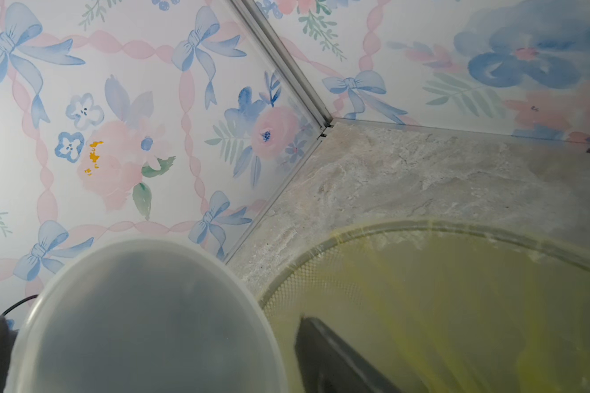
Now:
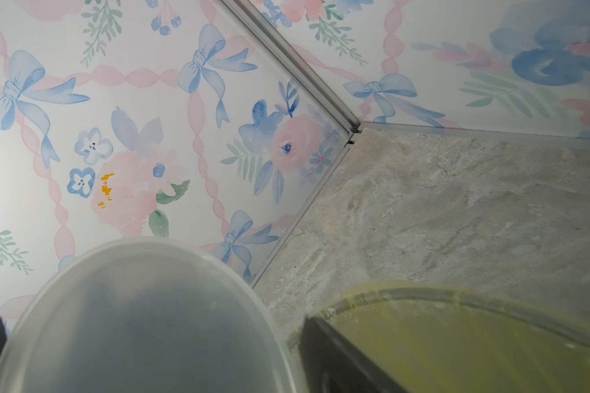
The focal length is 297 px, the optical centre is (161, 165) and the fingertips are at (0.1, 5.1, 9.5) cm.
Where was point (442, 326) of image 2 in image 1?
[416, 250]
